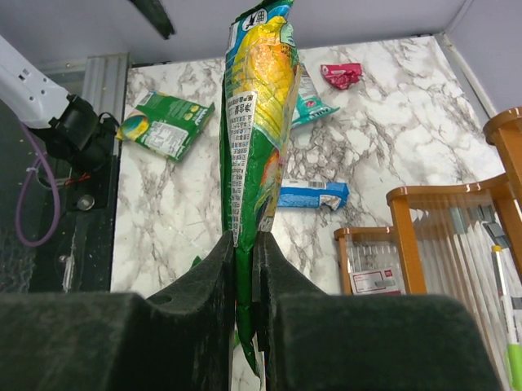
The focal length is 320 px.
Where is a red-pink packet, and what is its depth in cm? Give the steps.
Position in the image: (341, 75)
Opposite edges: (324, 77), (362, 75)
Size in the image = sqrt((362 - 324)^2 + (77 - 75)^2) = 38 px
True size: about 7.6 cm
Distance from the camera = focal length * true size / size in the image = 320 * 7.6 / 38 = 64.0 cm
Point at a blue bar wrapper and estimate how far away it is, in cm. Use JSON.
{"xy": [298, 193], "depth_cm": 54.0}
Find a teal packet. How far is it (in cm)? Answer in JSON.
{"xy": [311, 109], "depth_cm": 60.4}
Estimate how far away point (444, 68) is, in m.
0.69
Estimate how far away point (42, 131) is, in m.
0.46
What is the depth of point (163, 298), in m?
0.07
